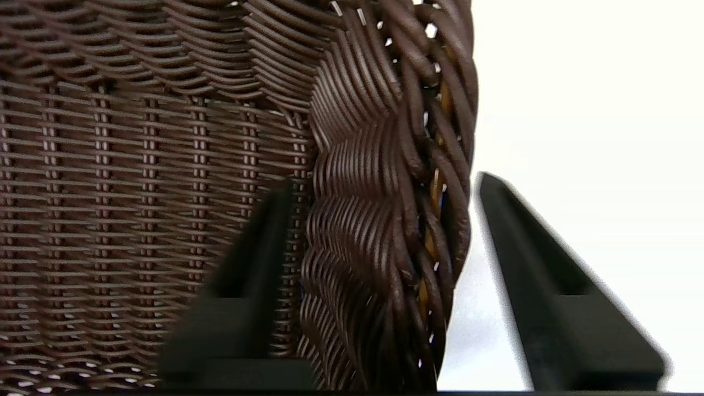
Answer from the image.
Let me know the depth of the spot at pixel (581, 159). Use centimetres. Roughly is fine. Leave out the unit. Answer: 19
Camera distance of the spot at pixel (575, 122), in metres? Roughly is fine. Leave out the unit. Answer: 0.19
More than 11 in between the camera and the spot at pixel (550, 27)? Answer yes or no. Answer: No
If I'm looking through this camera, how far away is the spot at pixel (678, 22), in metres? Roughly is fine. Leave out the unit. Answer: 0.19
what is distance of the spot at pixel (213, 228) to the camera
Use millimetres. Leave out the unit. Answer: 186
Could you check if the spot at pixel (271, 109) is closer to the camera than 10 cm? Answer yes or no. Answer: No
